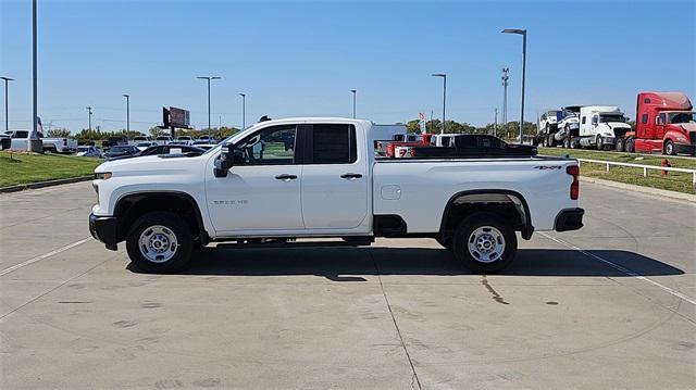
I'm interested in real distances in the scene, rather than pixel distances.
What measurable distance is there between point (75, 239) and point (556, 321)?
28.0 ft

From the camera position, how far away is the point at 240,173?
891 cm

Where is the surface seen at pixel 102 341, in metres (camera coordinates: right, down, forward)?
(-2.15, 1.29, 6.20)

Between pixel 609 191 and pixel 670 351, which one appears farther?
pixel 609 191

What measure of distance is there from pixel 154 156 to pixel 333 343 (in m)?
4.31

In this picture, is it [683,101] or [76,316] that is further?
[683,101]

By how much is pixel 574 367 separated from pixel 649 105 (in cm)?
3741

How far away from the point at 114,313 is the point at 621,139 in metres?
41.9

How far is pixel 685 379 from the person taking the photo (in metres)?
5.38

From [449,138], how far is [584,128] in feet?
61.7

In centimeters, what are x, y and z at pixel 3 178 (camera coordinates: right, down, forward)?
(-1177, -56, 2423)

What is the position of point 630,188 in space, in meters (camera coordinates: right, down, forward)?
(9.29, -0.21, 23.33)

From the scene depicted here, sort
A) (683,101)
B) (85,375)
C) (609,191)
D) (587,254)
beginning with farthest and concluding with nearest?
(683,101), (609,191), (587,254), (85,375)

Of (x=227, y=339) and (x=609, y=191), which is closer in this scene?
(x=227, y=339)

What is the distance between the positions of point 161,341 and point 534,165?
5207mm

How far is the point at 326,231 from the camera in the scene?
9070 millimetres

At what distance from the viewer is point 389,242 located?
11953mm

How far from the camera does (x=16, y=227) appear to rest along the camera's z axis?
537 inches

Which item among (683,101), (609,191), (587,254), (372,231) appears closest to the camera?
(372,231)

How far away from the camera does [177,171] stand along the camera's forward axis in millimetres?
8891

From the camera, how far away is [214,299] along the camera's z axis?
7789mm

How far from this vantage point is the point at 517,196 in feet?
29.8

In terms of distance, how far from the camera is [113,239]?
29.4 ft
